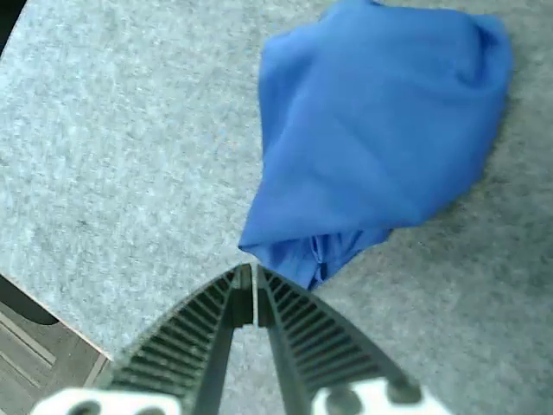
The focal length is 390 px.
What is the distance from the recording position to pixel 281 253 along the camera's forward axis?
0.837 feet

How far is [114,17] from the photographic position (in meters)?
0.327

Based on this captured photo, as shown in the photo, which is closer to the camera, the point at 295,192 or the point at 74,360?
the point at 295,192

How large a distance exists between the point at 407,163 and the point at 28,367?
1.250 m

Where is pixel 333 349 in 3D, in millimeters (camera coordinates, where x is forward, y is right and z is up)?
(90, 13, -32)

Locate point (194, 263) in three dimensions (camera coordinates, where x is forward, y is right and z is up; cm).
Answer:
(29.2, -6.0, -4.1)

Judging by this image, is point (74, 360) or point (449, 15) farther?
point (74, 360)

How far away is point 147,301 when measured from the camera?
0.978ft

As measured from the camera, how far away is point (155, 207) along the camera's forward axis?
0.304 m

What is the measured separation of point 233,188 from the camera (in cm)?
28.9

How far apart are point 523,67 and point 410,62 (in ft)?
0.328

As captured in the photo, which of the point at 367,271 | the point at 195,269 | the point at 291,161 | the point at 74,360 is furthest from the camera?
the point at 74,360

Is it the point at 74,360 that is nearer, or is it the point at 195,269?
the point at 195,269

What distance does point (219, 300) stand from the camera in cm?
11.5

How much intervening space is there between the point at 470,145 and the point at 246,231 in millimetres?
136

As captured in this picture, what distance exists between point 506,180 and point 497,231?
32 mm

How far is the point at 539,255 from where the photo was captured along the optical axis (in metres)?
0.233

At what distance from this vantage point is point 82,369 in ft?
3.443

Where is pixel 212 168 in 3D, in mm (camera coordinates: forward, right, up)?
(295, -47, 30)

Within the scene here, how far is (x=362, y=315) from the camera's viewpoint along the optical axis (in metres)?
0.255

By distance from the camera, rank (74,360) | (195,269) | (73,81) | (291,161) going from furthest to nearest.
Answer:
(74,360)
(73,81)
(195,269)
(291,161)

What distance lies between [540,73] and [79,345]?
3.803 ft

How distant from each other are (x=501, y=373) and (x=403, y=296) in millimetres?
69
